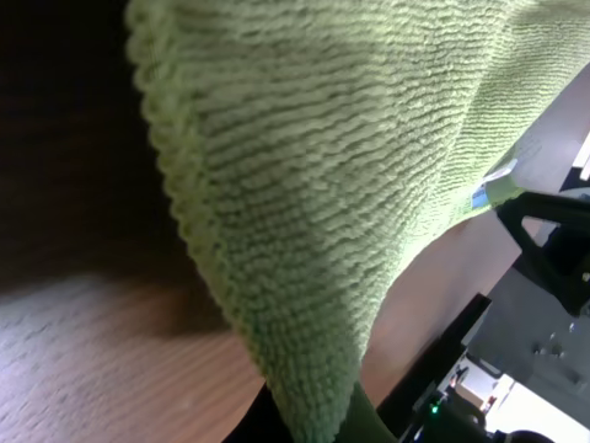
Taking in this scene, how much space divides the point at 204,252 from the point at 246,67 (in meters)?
0.033

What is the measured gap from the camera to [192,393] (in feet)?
0.420

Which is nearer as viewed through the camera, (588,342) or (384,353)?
(384,353)

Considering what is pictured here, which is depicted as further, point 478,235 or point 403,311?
point 478,235

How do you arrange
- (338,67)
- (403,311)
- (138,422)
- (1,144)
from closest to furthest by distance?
(1,144), (338,67), (138,422), (403,311)

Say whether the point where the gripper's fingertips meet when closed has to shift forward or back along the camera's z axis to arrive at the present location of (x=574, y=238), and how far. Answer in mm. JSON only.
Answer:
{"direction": "forward", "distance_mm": 147}

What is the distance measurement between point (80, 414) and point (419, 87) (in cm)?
11.9

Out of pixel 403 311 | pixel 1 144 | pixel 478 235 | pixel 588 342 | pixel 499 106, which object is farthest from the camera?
pixel 588 342

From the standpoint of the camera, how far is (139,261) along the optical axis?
88 mm

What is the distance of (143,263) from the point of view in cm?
8.9

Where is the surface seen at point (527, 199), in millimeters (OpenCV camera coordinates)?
(149, -14, 249)

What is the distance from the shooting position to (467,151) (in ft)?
0.529

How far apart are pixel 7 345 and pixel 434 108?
11.6 centimetres

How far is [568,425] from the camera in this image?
3093 mm

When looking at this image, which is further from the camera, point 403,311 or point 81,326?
point 403,311

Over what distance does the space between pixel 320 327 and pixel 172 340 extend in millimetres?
49

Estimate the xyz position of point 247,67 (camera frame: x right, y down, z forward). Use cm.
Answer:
(-0.8, -2.7, 7.0)

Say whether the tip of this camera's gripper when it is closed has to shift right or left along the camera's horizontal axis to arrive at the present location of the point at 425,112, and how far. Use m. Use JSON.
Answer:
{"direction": "right", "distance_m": 0.035}

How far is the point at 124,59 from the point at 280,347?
0.057 m

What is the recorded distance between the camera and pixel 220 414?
0.149m

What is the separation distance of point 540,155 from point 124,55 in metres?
0.424

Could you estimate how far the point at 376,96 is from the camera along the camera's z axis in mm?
93

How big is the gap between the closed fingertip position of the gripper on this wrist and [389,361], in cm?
25.0

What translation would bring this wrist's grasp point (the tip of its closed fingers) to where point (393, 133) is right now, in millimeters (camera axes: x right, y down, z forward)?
(22, -56, 5)

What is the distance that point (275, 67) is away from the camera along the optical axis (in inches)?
2.89

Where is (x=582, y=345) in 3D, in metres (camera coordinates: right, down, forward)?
(2.230, 0.960, 2.991)

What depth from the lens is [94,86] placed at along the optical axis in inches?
2.55
